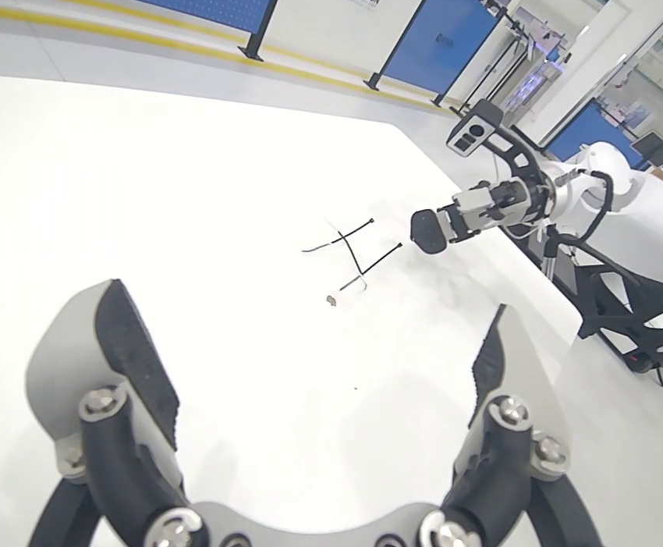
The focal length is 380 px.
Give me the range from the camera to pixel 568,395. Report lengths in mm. 1774 millimeters
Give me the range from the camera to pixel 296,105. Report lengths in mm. 2376 millimeters
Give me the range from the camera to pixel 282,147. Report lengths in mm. 550 millimeters
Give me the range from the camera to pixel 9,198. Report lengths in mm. 263 millimeters
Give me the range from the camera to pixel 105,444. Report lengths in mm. 69 millimeters
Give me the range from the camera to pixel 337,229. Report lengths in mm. 477 millimeters
